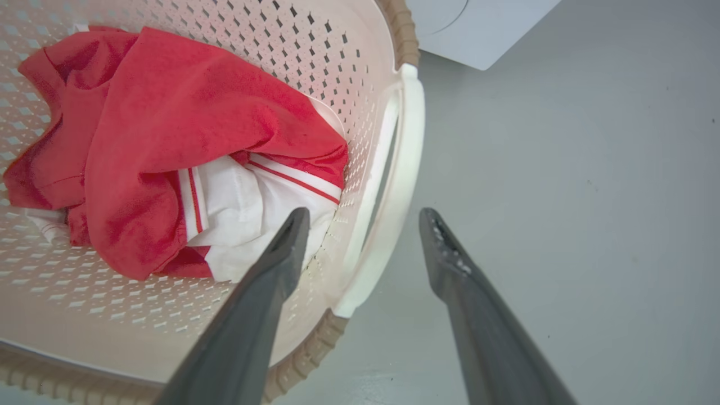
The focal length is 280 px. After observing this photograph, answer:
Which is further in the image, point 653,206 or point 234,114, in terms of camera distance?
point 653,206

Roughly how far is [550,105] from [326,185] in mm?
306

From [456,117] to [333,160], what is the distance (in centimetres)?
16.5

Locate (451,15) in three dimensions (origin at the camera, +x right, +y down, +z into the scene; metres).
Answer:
(0.081, -0.158, 0.234)

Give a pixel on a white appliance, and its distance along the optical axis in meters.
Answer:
[478, 28], 0.244 meters

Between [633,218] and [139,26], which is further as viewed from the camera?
[633,218]

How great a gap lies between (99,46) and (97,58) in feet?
0.038

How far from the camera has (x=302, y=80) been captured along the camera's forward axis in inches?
10.03

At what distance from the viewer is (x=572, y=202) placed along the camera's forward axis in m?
0.331

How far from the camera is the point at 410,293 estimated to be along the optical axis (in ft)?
0.960

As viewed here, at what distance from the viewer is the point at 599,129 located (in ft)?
1.142

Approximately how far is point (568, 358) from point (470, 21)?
375 millimetres

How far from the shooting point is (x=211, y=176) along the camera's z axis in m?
0.227

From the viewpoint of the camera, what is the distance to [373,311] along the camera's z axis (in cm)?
28.5

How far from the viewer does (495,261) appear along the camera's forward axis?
30.8cm

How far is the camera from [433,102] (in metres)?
0.320

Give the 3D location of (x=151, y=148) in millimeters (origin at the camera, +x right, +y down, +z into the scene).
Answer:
(-144, -35, 190)

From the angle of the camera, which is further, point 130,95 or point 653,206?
point 653,206
